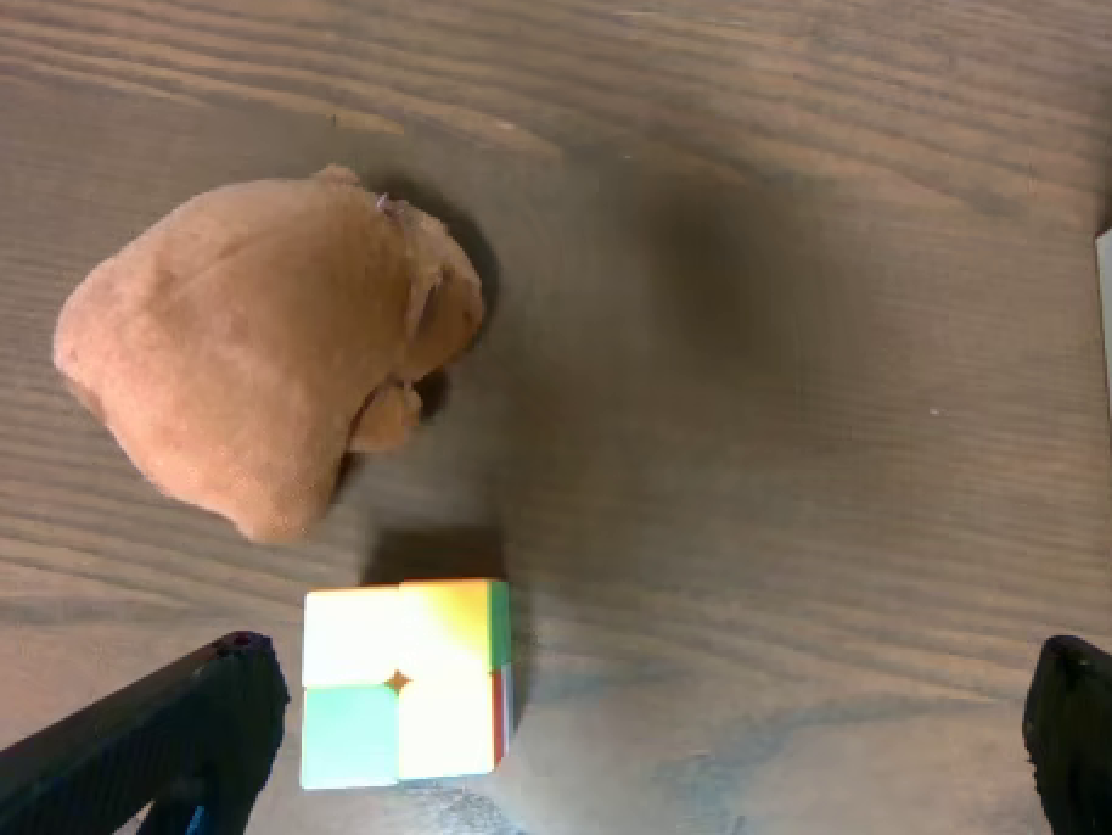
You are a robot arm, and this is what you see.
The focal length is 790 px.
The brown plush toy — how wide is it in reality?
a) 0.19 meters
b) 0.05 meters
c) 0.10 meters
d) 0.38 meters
c) 0.10 meters

